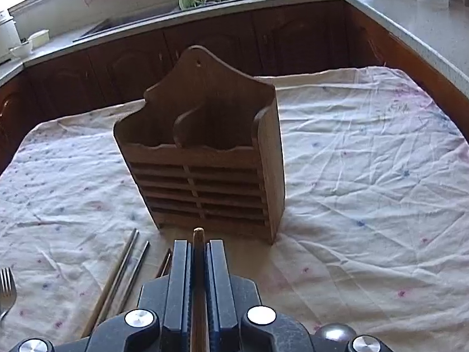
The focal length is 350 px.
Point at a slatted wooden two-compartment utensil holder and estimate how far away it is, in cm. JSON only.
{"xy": [204, 168], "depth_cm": 31.5}
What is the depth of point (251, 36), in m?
1.255
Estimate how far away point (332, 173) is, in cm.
39.7
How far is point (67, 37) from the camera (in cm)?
163.3
